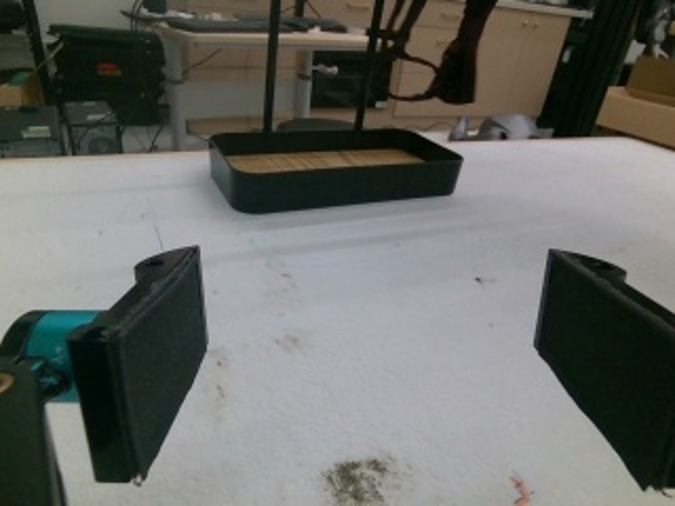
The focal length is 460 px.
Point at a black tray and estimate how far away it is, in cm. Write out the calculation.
Pixel: (418, 167)
Edges: (212, 174), (461, 164)
Size in pixels = √((461 − 212)² + (174 − 164)²) = 249 px
Real size ≈ 19.9 cm
Depth = focal length × real size / size in pixels = 460 × 19.9 / 249 = 36.8 cm
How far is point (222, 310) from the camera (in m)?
0.230
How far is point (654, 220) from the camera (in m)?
0.389
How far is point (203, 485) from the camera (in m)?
0.150
